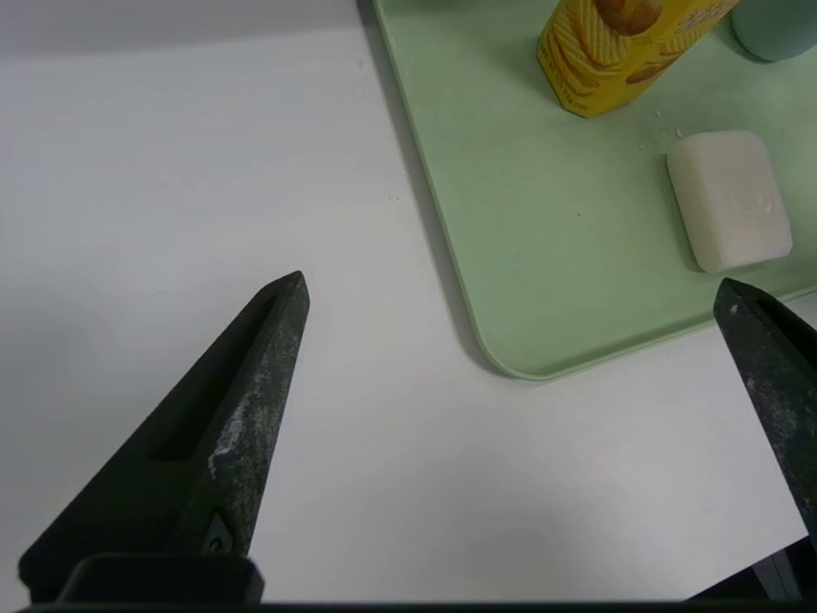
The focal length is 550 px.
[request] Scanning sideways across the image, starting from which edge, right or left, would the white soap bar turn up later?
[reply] left
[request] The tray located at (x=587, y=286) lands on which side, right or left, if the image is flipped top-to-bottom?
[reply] right
